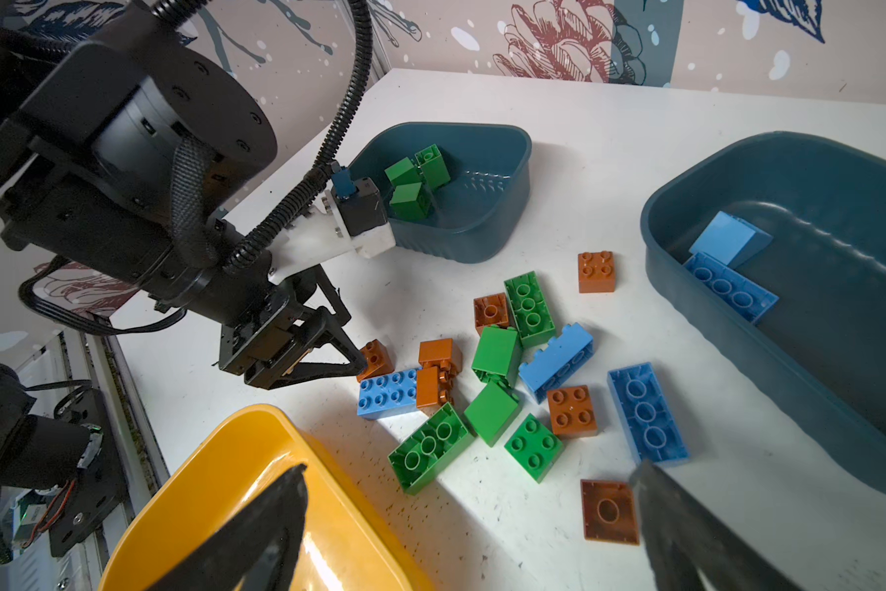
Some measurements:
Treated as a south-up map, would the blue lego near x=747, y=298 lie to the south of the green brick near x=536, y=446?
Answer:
Yes.
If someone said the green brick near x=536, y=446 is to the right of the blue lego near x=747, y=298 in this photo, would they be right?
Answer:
No.
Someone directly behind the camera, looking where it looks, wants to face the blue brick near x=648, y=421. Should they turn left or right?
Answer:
Right.
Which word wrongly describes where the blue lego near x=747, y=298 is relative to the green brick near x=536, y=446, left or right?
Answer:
Left.
